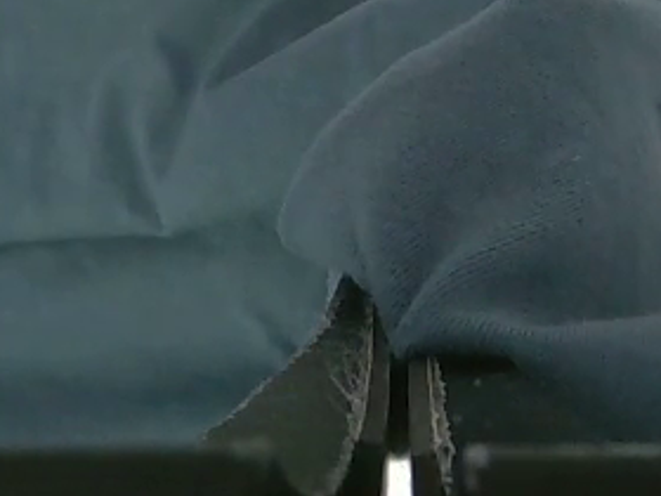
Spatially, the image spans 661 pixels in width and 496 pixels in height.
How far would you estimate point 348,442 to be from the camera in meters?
0.079

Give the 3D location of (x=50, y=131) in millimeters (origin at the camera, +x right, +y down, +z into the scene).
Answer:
(-95, -40, 321)

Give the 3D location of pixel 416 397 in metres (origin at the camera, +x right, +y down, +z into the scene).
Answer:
(0.009, 0.015, 0.094)

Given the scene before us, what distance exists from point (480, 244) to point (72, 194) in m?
0.215

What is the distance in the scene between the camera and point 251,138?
11.44 inches

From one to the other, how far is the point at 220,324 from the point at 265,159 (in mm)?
60

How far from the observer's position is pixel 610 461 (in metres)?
0.034

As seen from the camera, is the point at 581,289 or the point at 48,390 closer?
the point at 581,289

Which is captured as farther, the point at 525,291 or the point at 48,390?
the point at 48,390

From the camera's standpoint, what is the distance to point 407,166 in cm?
14.1

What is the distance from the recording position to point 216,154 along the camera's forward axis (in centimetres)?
29.7

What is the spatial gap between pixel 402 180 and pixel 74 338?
0.711 feet

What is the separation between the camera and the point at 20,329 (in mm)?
333

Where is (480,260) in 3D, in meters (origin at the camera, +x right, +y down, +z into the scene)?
(0.021, 0.002, 0.131)

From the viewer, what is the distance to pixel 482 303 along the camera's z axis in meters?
0.124

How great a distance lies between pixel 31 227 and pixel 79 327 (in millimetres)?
37

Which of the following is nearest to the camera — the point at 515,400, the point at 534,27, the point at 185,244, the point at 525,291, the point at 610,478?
the point at 610,478

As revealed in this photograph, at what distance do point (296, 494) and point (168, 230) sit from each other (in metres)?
0.272

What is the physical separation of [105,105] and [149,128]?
1.9 centimetres

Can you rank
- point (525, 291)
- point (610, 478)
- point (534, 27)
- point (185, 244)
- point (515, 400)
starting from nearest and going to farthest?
point (610, 478)
point (515, 400)
point (525, 291)
point (534, 27)
point (185, 244)

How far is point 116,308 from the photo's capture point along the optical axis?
32.3cm

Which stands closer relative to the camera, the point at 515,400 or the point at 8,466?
the point at 8,466

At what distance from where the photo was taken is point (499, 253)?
13.3 cm
